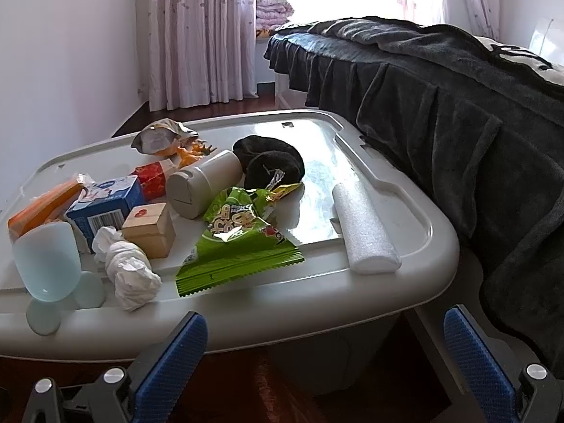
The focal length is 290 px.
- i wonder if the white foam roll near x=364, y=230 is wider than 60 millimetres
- No.
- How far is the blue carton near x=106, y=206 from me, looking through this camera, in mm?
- 206 millimetres.
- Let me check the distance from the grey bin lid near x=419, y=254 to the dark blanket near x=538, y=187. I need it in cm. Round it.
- 12 centimetres.
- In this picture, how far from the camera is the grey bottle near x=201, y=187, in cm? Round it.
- 25 centimetres.
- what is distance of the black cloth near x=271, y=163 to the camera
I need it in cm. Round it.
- 28 centimetres.
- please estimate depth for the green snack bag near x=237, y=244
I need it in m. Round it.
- 0.17 metres.
